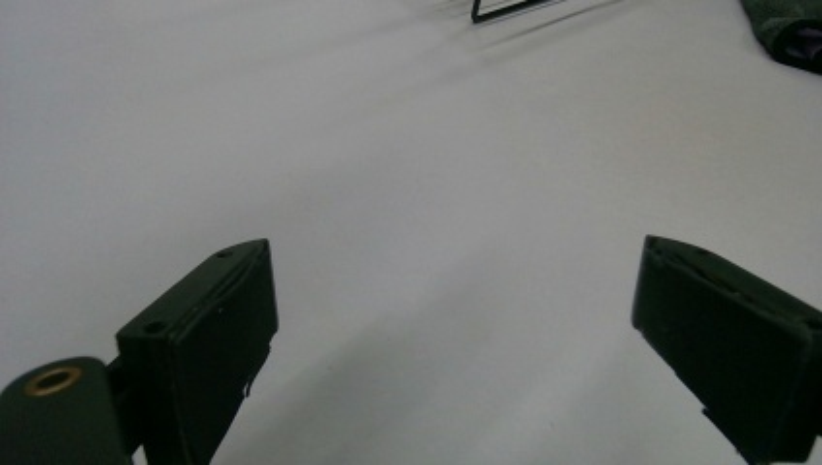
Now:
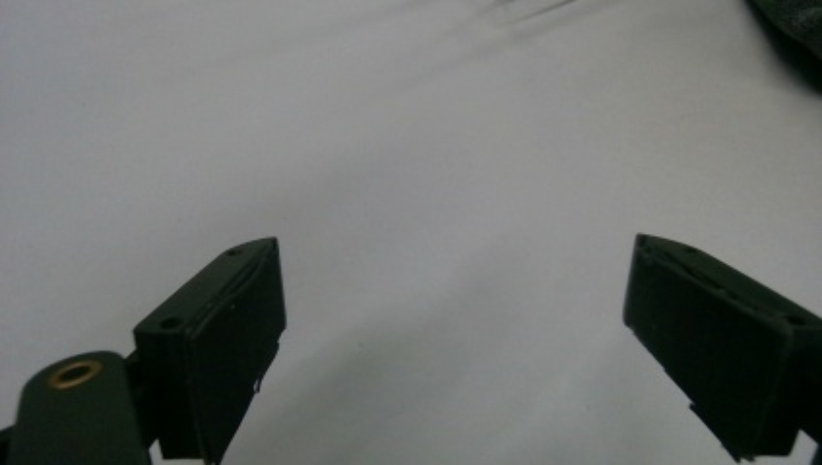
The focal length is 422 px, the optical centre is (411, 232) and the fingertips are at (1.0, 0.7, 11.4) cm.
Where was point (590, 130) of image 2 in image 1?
[564, 148]
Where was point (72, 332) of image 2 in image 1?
[47, 342]
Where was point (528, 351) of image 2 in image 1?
[516, 360]
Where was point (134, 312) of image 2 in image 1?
[115, 321]
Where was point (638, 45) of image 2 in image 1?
[610, 68]
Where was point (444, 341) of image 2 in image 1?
[428, 352]
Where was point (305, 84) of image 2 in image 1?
[283, 101]
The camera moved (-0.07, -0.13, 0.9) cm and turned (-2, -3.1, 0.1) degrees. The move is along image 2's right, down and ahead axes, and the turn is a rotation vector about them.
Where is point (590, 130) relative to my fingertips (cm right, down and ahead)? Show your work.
In image 1: (564, 148)
Lens distortion: small
Corrected for the turn = (564, 148) rotated by (2, 3.1, -0.1) degrees = (592, 130)
Disparity in x = 592 − 590 = 2 px, too small to triangulate
Depth ≈ 20.5 cm
Right of the camera = (x − centre x) × depth / focal length = (590 − 411) × 20.5 / 422 = 8.7 cm
Down from the camera = (y − centre y) × depth / focal length = (130 − 232) × 20.5 / 422 = -5.0 cm
From the fingertips = (right, down, depth) − fingertips = (8.7, -5.0, 20.5) − (1.0, 0.7, 11.4) = (7.7, -5.7, 9.1) cm
Would the fingertips close on that exact spot? no
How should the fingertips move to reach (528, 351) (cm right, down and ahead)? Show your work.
In image 1: (516, 360)
Lens distortion: too large to triangulate
Depth ≈ 13.8 cm
Right of the camera = (x − centre x) × depth / focal length = (528 − 411) × 13.8 / 422 = 3.8 cm
Down from the camera = (y − centre y) × depth / focal length = (351 − 232) × 13.8 / 422 = 3.9 cm
From the fingertips = (right, down, depth) − fingertips = (3.8, 3.9, 13.8) − (1.0, 0.7, 11.4) = (2.8, 3.2, 2.4) cm
Would the fingertips close on that exact spot? no
